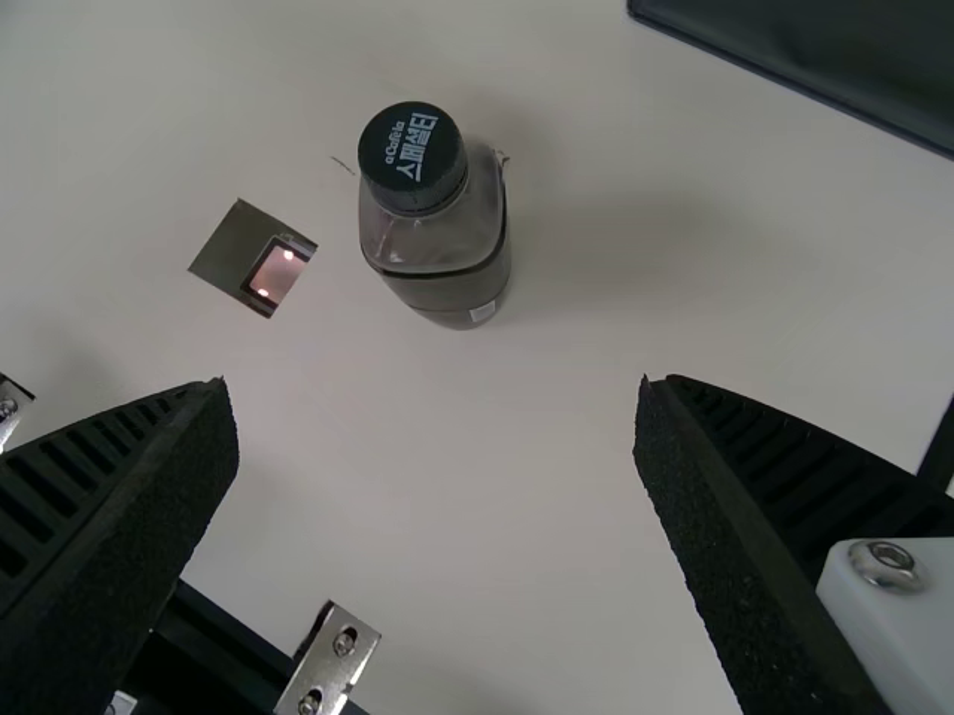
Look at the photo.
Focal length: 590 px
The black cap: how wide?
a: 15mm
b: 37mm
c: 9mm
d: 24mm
b
